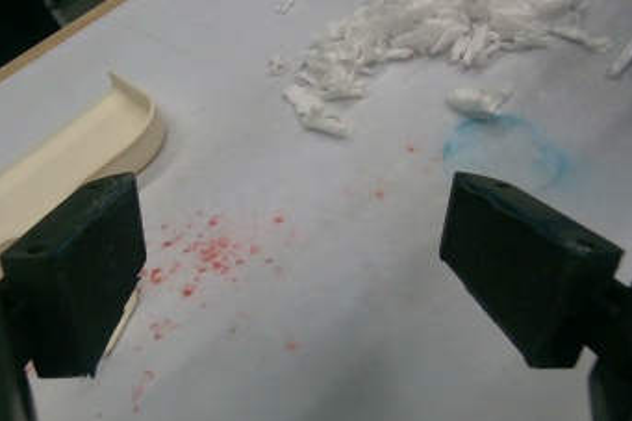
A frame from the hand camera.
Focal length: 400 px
The length of the small white scrap at (479, 102) is what?

2.4 centimeters

The small white scrap at (479, 102) — depth?

18.1 centimeters

